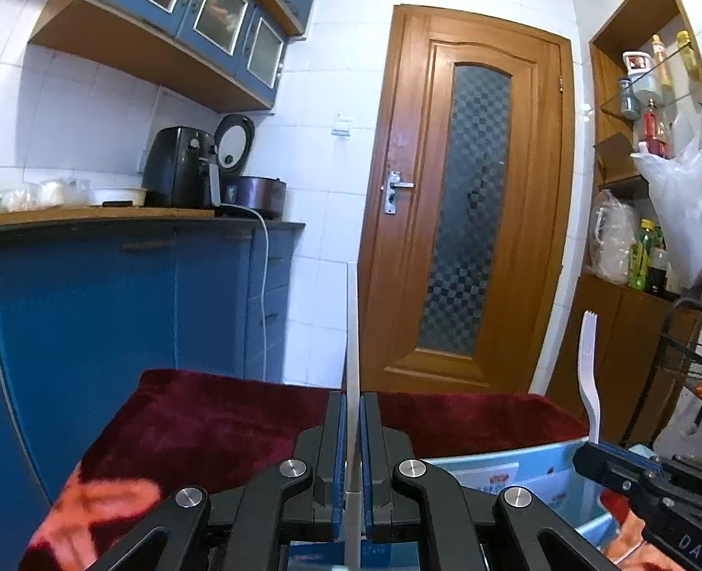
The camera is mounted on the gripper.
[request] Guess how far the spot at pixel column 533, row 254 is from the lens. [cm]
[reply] About 125.9 centimeters from the camera.
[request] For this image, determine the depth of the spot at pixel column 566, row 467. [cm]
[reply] About 15.3 centimeters from the camera.
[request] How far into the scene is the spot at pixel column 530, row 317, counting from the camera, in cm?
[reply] 129.4 centimeters or so.
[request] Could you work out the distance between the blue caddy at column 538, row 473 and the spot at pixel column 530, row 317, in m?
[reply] 1.321 meters
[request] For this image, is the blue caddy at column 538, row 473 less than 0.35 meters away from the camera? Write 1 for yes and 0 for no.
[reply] 1
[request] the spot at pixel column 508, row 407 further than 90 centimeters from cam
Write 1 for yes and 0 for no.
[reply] 0
